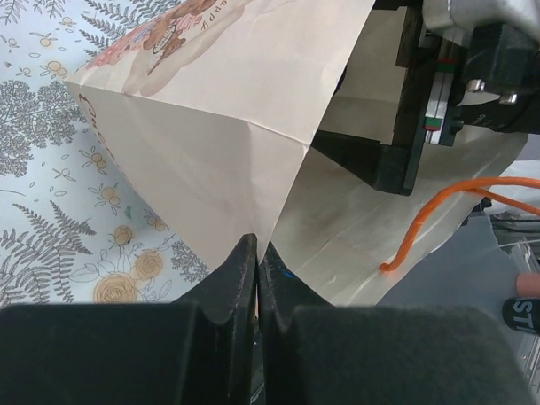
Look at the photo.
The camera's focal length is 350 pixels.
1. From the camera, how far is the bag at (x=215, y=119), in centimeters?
about 13.1 centimeters
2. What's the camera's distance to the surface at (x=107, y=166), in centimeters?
about 34.2 centimeters
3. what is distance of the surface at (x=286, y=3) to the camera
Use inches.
about 5.1 inches
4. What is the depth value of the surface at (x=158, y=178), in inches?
about 7.2 inches
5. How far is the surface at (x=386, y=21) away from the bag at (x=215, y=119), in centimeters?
about 16.7 centimeters
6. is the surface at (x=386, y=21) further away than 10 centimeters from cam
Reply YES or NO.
YES
